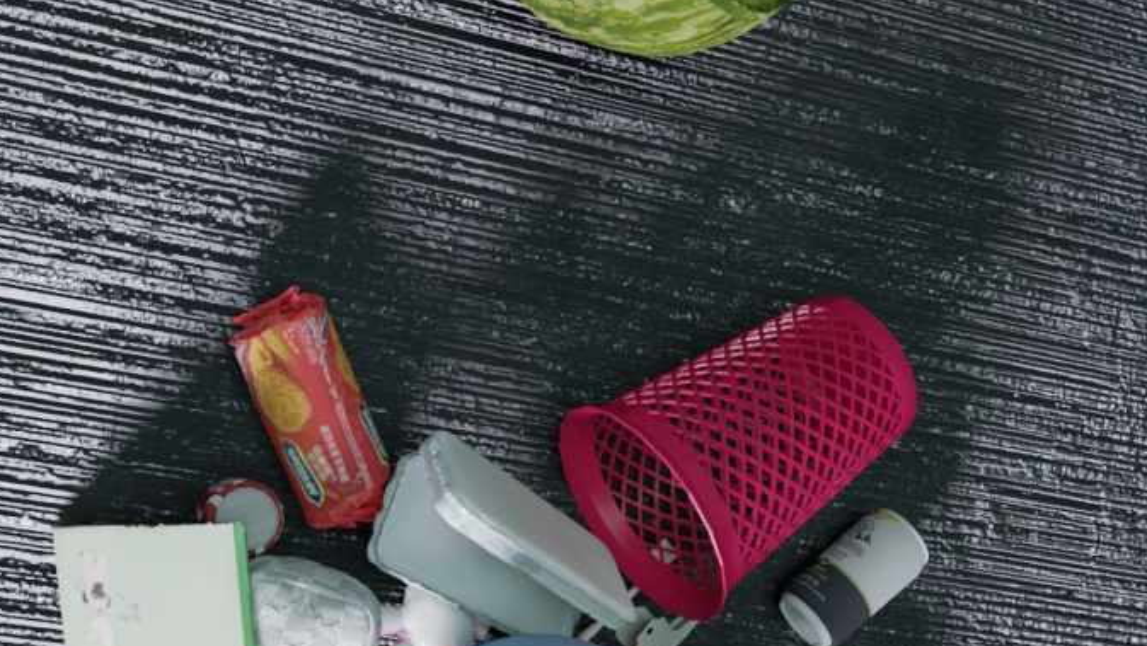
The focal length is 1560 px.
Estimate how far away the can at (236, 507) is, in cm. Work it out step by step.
Edges: (208, 487), (280, 536)
Physical span ≈ 6.2 cm
Apparent span = sqrt((280 - 208)^2 + (536 - 487)^2) = 87 px
Distance = focal length * physical span / apparent span = 1560 * 6.2 / 87 = 111.2 cm
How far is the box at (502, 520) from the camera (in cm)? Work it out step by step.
Edges: (396, 466), (625, 629)
Physical span ≈ 20.8 cm
Apparent span = sqrt((625 - 396)^2 + (629 - 466)^2) = 281 px
Distance = focal length * physical span / apparent span = 1560 * 20.8 / 281 = 115.5 cm
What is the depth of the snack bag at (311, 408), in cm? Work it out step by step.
Edges: (268, 301), (360, 524)
Physical span ≈ 17.5 cm
Apparent span = sqrt((360 - 268)^2 + (524 - 301)^2) = 241 px
Distance = focal length * physical span / apparent span = 1560 * 17.5 / 241 = 113.3 cm
